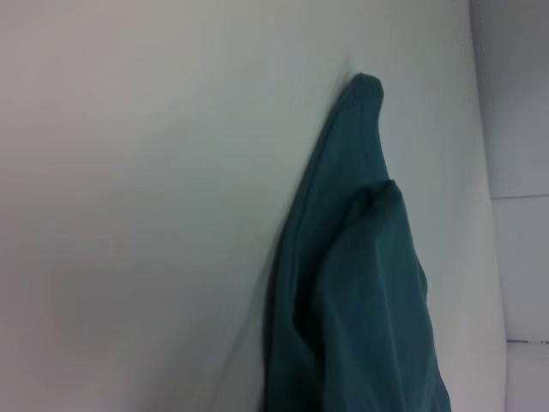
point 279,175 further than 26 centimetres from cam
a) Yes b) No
b)
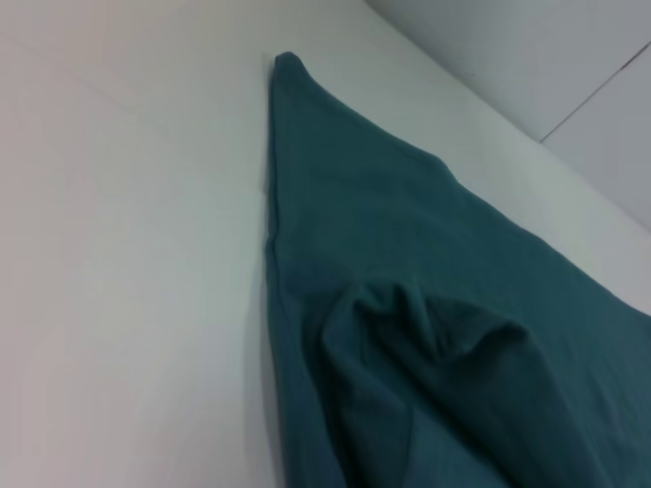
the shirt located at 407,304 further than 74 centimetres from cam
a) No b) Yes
a)
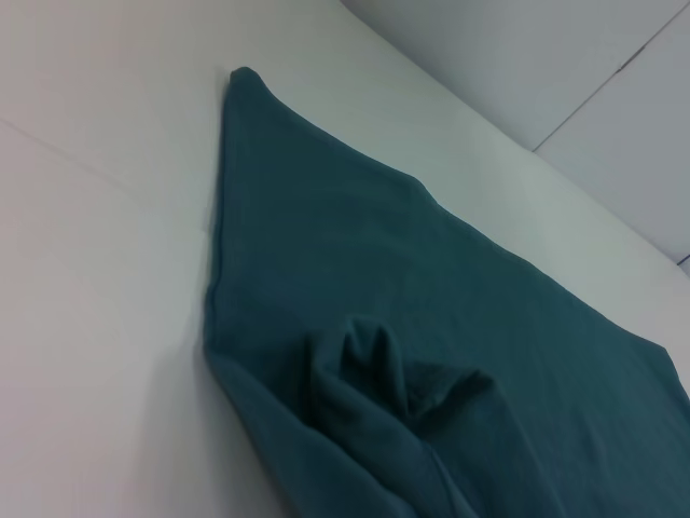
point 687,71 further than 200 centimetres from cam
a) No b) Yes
a)
